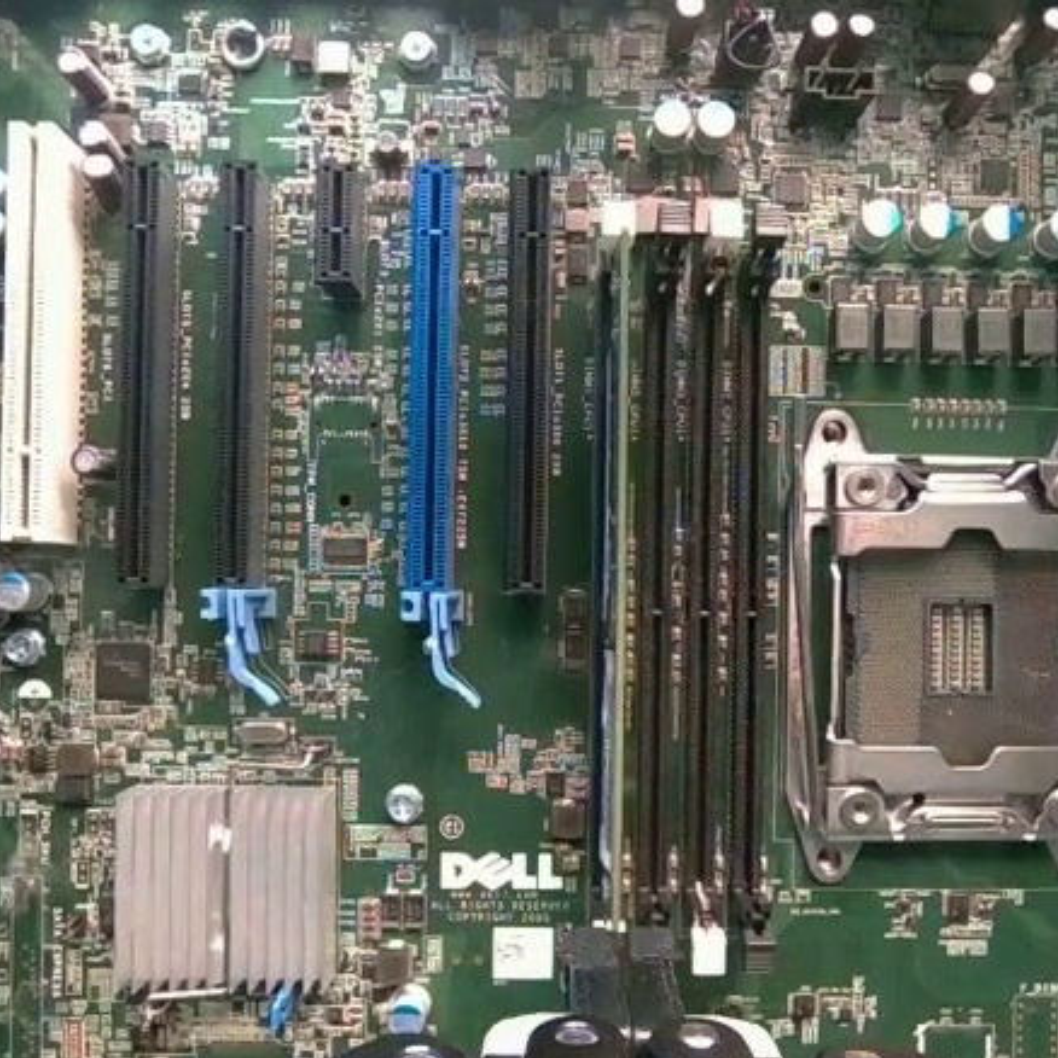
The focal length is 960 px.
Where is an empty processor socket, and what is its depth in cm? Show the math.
Pixel: (965, 643)
Endpoints: (957, 462), (957, 839)
Apparent size = 839 − 462 = 377 px
Actual size ≈ 8.2 cm
Depth = focal length × actual size / apparent size = 960 × 8.2 / 377 = 20.9 cm
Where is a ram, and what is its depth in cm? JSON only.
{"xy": [614, 583], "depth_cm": 19.2}
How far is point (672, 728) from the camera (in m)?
0.21
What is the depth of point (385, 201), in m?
0.21
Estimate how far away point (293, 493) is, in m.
0.21
